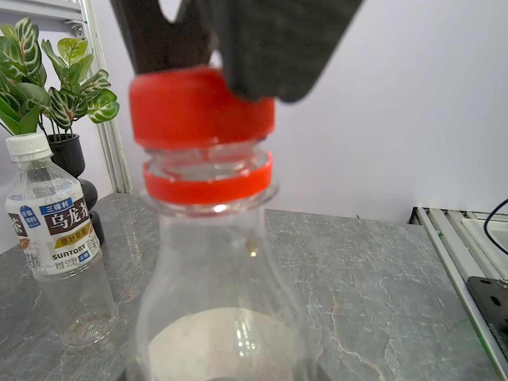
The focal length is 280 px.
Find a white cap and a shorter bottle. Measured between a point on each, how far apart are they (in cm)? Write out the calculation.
White cap: pixel (27, 146), depth ≈ 22.7 cm
Shorter bottle: pixel (46, 208), depth ≈ 23.3 cm
Offset across the image ≈ 4.9 cm
Depth offset = 23.3 - 22.7 = 0.6 cm
Straight-line distance = √(offset across the image² + depth offset²) = √(4.9² + 0.6²) = 4.9 cm
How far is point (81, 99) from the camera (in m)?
0.393
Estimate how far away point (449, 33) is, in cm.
43.0
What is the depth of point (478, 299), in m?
0.320
